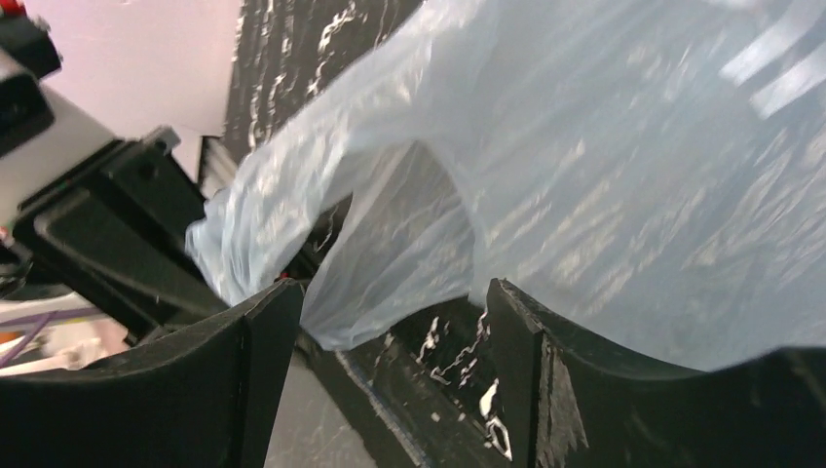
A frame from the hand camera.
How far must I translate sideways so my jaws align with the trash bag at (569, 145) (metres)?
right: 0.091
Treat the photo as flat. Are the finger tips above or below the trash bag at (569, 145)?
below
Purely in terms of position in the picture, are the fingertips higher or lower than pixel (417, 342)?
higher
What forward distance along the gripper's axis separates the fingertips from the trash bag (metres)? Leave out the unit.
0.096
